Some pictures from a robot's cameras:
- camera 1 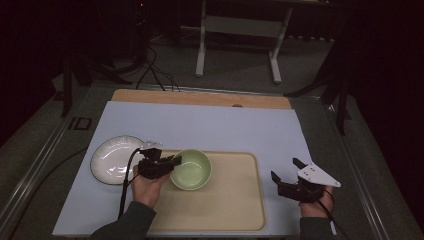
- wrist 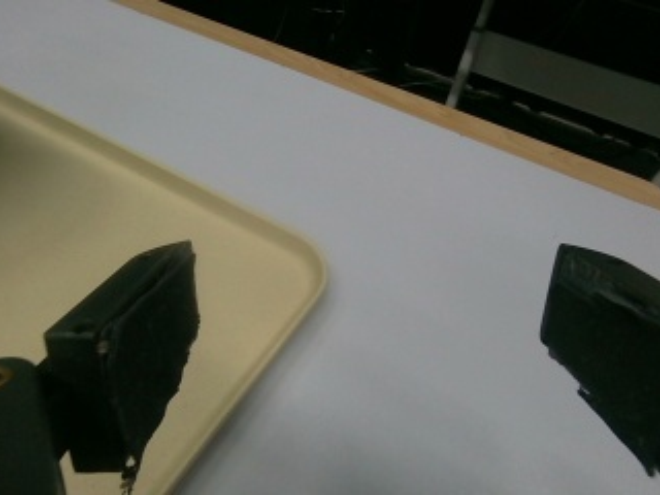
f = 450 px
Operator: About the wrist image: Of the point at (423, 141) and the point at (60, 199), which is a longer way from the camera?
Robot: the point at (423, 141)
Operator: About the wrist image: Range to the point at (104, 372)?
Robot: 6.2 cm
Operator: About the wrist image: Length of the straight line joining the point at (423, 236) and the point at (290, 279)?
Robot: 10.1 cm
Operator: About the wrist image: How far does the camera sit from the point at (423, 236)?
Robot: 30.0 cm
